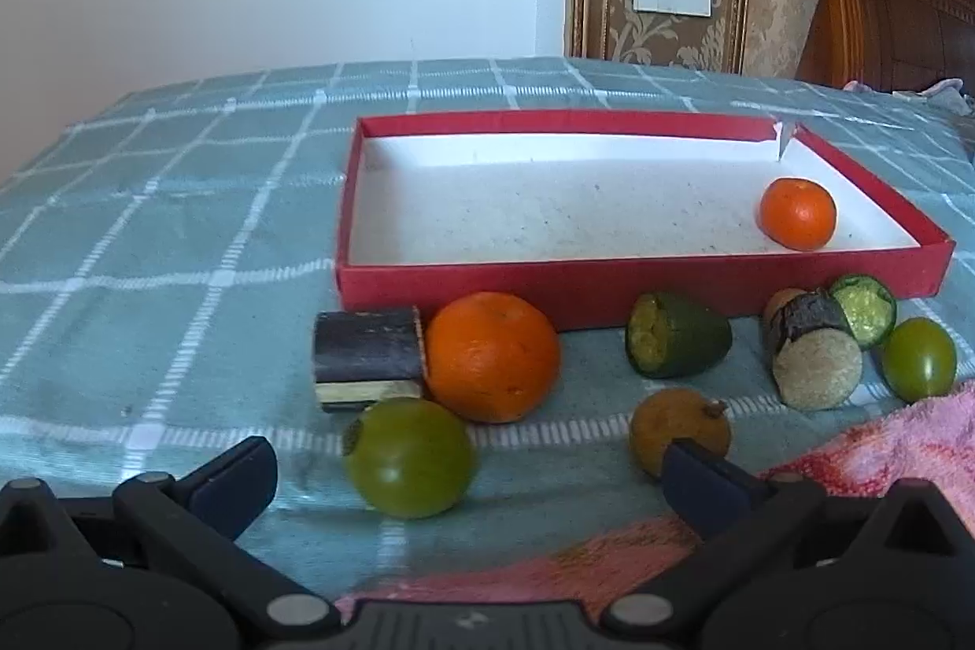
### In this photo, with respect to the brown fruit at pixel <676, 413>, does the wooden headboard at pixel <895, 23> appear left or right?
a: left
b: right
b: right

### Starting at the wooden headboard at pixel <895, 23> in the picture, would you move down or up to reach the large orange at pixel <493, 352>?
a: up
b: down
b: down

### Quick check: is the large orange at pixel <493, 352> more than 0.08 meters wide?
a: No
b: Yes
a: No

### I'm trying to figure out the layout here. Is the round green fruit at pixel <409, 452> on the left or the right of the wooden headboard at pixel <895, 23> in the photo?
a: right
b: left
b: left

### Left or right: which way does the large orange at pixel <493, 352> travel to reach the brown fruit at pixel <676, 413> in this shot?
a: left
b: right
b: right

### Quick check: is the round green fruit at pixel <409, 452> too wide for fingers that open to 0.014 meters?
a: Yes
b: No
a: Yes

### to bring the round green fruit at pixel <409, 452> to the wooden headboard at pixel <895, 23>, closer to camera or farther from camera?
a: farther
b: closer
a: farther

